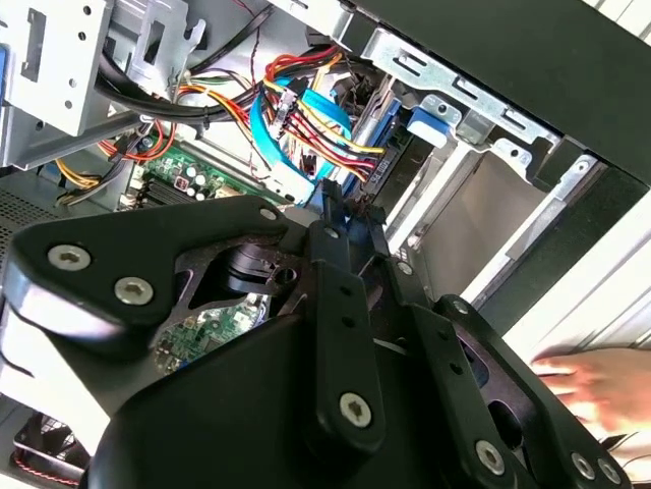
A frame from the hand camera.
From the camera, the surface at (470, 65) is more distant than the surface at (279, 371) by 70 millimeters.
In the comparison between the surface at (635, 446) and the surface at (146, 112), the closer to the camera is the surface at (146, 112).
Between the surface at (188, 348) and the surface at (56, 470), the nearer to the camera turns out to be the surface at (56, 470).
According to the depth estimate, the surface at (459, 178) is 338 millimeters from the camera.
